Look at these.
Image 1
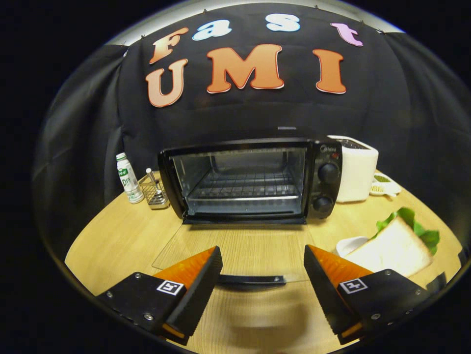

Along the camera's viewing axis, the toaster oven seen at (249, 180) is 43.8 centimeters out.
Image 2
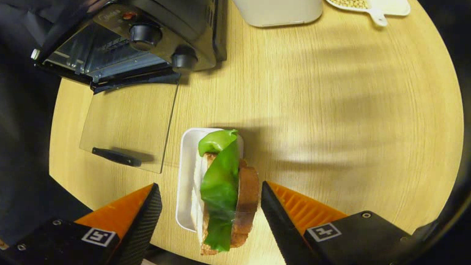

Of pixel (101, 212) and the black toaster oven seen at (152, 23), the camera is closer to pixel (101, 212).
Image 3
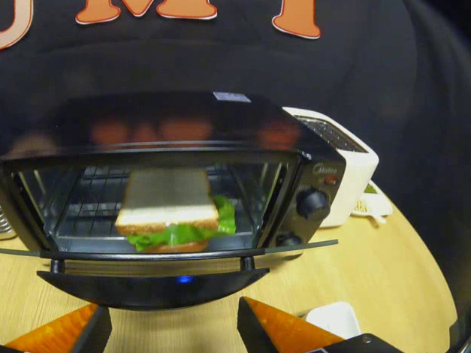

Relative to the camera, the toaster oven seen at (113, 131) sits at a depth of 18.9 centimeters.
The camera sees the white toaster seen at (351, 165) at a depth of 32.7 centimeters.
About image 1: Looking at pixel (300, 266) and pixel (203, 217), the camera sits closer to pixel (300, 266).
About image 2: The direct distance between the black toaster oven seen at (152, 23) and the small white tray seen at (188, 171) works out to 21.8 centimeters.
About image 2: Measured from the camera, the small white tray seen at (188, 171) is 27.0 centimeters away.
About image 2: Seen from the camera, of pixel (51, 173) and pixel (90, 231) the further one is pixel (51, 173).
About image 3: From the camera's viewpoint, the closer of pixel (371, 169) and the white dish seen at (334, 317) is the white dish seen at (334, 317).
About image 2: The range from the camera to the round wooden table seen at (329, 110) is 24.7 centimeters.
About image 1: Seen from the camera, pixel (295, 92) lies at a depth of 56.0 centimeters.
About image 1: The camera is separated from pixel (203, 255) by 12.2 centimeters.
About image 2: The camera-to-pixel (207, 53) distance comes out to 24.4 centimeters.
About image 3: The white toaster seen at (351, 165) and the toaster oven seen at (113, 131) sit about 30.3 centimeters from each other.
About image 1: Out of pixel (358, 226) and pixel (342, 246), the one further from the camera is pixel (358, 226).
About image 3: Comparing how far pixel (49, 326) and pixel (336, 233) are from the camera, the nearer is pixel (49, 326).
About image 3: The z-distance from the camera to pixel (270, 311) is 11.9 centimeters.
